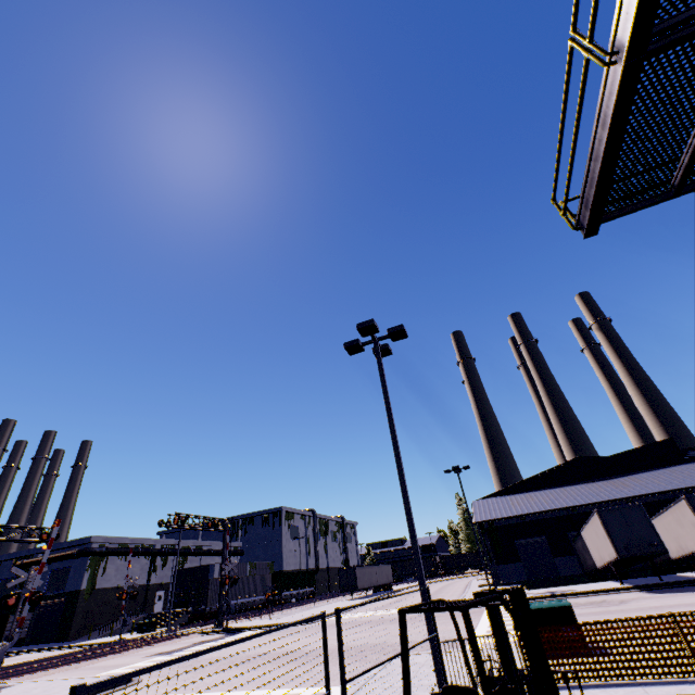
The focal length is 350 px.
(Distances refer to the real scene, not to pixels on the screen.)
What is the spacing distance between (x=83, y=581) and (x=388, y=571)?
4232cm

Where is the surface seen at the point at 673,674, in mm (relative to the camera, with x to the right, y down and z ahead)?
(6757, 6779, 7195)

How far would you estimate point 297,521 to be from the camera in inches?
2891

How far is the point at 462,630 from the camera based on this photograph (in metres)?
16.6

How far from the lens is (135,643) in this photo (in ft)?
90.2

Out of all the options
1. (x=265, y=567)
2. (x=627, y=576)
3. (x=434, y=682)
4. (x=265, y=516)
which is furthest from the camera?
(x=265, y=516)

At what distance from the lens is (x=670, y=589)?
66.9 ft

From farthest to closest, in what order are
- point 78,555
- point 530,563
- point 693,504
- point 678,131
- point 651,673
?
point 78,555 → point 530,563 → point 693,504 → point 651,673 → point 678,131

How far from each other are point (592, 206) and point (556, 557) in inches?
1567

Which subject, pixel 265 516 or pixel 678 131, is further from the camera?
pixel 265 516

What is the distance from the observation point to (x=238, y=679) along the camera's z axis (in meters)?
13.1

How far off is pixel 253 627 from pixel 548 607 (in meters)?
27.9

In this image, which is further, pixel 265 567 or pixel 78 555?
pixel 265 567

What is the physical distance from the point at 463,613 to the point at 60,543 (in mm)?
62188

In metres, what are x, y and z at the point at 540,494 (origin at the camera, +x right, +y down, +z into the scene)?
(19.81, 15.12, 35.72)

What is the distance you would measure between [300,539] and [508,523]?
4955cm

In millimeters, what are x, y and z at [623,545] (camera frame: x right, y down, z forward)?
(16888, 12110, 21234)

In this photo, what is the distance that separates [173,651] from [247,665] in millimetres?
11908

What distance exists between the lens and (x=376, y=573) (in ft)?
172

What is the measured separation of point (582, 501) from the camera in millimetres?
31281

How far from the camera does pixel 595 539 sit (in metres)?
24.9

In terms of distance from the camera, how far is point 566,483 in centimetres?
3675

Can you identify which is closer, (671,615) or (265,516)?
(671,615)
